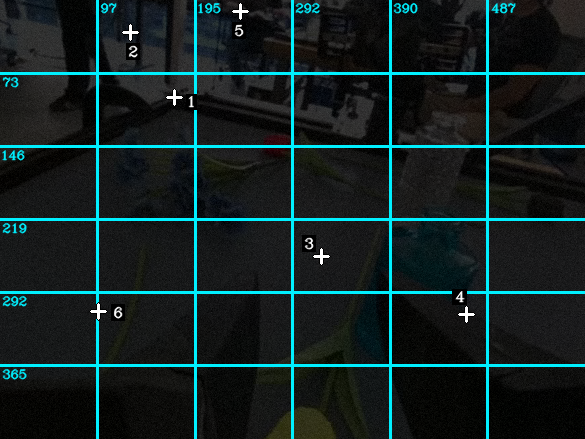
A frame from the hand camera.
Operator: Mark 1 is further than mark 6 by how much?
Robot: Approx. 44.4 centimetres.
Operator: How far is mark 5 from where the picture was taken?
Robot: Approx. 347.2 centimetres.
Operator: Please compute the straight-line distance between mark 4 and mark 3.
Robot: Approx. 34.0 centimetres.
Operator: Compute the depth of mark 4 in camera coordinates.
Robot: Approx. 8.1 centimetres.
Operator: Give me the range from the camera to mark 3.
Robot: Approx. 42.1 centimetres.
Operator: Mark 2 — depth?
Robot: Approx. 382.5 centimetres.
